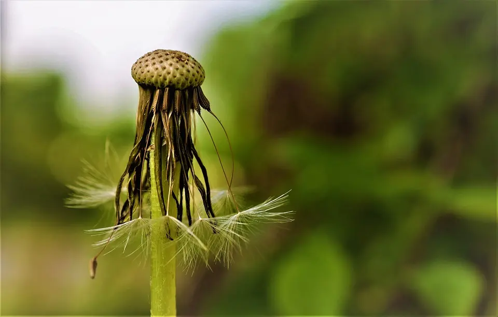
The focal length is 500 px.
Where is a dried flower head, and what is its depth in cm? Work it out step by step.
Location: (172, 171)
Edges: (149, 53), (191, 265)
Apparent size = √((191 - 149)² + (265 - 53)²) = 216 px
Real size ≈ 3.2 cm
Depth = focal length · real size / apparent size = 500 · 3.2 / 216 = 7.4 cm
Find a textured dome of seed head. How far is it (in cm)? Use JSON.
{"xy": [168, 70], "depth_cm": 6.6}
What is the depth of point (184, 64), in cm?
6.7
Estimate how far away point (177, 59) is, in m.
0.067
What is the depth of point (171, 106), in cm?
6.9
